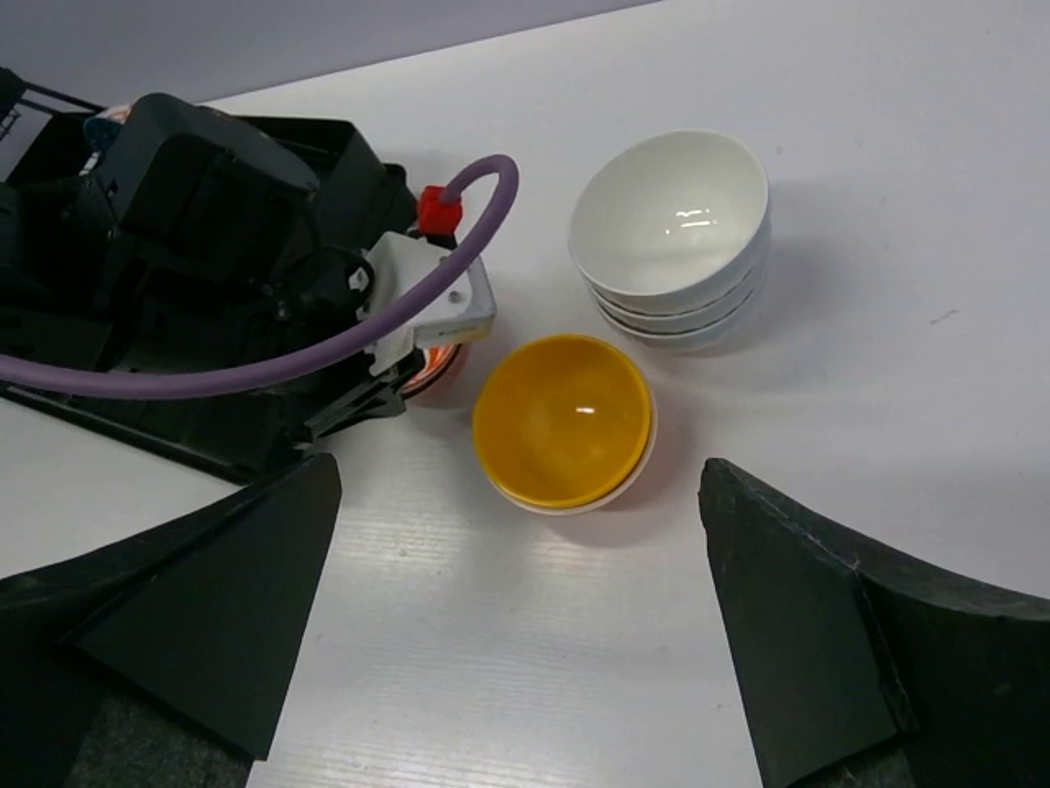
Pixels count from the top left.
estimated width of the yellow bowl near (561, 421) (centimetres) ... 11
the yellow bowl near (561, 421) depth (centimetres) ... 43
